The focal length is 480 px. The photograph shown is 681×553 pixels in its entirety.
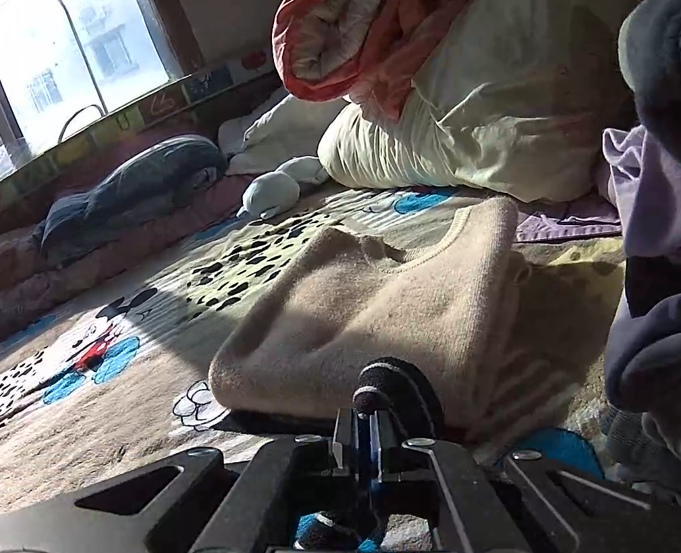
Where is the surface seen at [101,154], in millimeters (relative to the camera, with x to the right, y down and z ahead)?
(-801, -416, 1479)

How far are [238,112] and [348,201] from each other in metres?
0.917

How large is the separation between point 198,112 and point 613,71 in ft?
4.498

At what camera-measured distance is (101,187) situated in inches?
46.95

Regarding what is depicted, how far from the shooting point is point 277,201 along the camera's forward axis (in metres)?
0.954

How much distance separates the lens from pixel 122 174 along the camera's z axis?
1.199m

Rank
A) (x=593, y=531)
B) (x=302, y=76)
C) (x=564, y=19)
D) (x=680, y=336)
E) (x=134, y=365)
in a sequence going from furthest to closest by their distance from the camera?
(x=302, y=76) → (x=134, y=365) → (x=564, y=19) → (x=680, y=336) → (x=593, y=531)

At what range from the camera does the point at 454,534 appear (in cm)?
6.2

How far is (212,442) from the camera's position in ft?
1.244

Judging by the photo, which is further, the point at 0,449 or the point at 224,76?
the point at 224,76

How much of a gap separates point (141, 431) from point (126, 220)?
875 mm

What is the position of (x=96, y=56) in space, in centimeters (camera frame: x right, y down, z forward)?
(-87.4, -79.5, 147.7)

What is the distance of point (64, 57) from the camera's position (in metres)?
1.445

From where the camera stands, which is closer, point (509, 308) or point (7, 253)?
point (509, 308)

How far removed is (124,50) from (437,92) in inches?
55.89

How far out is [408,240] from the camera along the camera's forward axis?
568 mm

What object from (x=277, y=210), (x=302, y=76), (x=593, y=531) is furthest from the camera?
(x=277, y=210)

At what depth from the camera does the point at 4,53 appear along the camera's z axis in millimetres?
1385

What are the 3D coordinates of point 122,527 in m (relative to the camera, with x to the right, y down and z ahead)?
(-0.033, 0.036, 0.060)

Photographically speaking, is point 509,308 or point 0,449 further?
point 0,449

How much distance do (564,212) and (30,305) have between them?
122.8 cm

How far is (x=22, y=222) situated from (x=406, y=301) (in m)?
1.593

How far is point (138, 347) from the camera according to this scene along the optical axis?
63.4 cm
